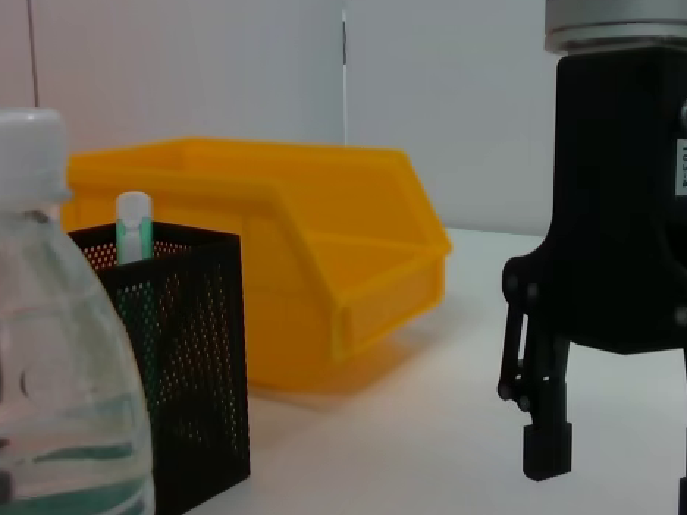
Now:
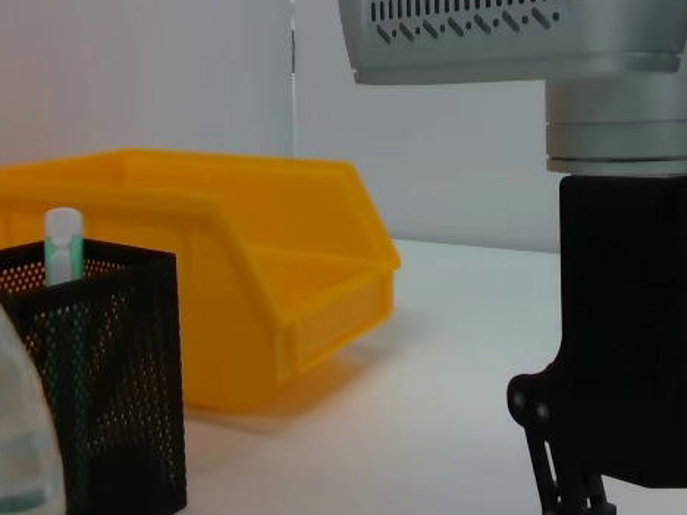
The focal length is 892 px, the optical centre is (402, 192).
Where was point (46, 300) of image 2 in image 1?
[119, 277]
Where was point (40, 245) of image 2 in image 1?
[112, 227]
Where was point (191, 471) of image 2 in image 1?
[253, 444]
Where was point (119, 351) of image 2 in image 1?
[188, 327]
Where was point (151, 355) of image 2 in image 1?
[217, 332]
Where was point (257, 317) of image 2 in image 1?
[315, 298]
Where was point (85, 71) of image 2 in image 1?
[149, 62]
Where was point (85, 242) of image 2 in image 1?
[154, 225]
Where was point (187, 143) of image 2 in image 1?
[244, 132]
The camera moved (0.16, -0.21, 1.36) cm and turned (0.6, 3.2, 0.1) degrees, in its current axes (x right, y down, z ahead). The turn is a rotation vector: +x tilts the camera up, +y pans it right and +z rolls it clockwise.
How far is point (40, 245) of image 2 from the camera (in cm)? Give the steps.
In image 1: (112, 227)
Lens distortion: small
Without the rotation = (112, 227) rotated by (-0.6, -3.2, -0.1) degrees = (56, 238)
Shift in x = 56 - 40 = 16 px
Pixels from centre = 56 - 402 = -346 px
Depth = (focal length * move right - pixels from centre * move ahead) / shift = (892 * 0.16 - (-346) * 1.36) / 16 = (142.72 - (-470.56)) / 16 = 613.28 / 16 = 38.3 cm
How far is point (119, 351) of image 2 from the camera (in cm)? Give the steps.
In image 1: (188, 327)
Lens distortion: small
Without the rotation = (188, 327) rotated by (-0.6, -3.2, -0.1) degrees = (134, 339)
Shift in x = 134 - 119 = 15 px
Pixels from centre = 134 - 402 = -268 px
Depth = (focal length * move right - pixels from centre * move ahead) / shift = (892 * 0.16 - (-268) * 1.36) / 15 = (142.72 - (-364.48)) / 15 = 507.2 / 15 = 33.8 cm
